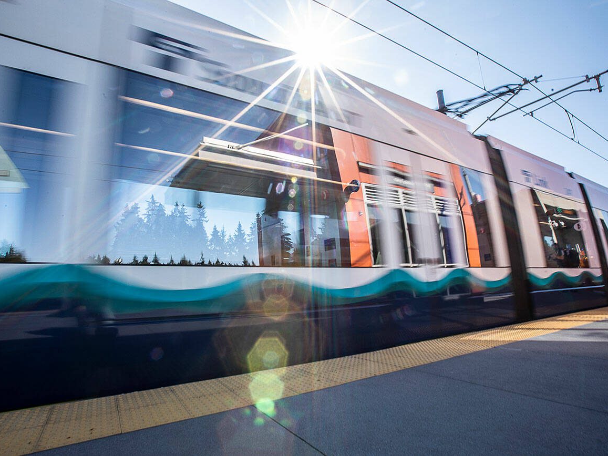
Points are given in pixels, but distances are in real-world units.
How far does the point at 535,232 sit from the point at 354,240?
383cm

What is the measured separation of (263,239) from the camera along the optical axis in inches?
102

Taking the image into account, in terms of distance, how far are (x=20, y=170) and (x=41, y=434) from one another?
1.42 m

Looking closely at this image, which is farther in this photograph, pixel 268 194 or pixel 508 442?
pixel 268 194

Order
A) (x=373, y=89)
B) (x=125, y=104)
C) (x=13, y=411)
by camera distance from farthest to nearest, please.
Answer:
(x=373, y=89) > (x=125, y=104) > (x=13, y=411)

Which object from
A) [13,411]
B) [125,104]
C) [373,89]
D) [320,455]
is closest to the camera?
[320,455]

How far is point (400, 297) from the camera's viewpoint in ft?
11.0

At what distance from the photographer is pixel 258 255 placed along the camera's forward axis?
254cm

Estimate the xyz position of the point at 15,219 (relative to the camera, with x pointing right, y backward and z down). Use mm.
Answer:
(-1599, -1776, -45)

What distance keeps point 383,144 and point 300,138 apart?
109 centimetres

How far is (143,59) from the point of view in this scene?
7.42 feet

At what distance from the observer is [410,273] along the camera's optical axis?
3.48 metres

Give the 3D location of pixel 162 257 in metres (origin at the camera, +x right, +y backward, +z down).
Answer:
(-0.93, -2.14, 0.19)

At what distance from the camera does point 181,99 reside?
7.84ft

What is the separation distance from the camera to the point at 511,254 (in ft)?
15.5

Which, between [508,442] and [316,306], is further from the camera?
[316,306]

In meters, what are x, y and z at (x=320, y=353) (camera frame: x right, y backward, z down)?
(0.14, -2.90, 1.09)

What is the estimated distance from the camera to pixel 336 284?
2905 millimetres

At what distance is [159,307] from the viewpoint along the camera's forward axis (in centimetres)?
212

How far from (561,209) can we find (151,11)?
6961 mm

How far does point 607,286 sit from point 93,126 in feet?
29.5

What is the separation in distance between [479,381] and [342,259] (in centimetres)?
135

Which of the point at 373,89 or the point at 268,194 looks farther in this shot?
the point at 373,89
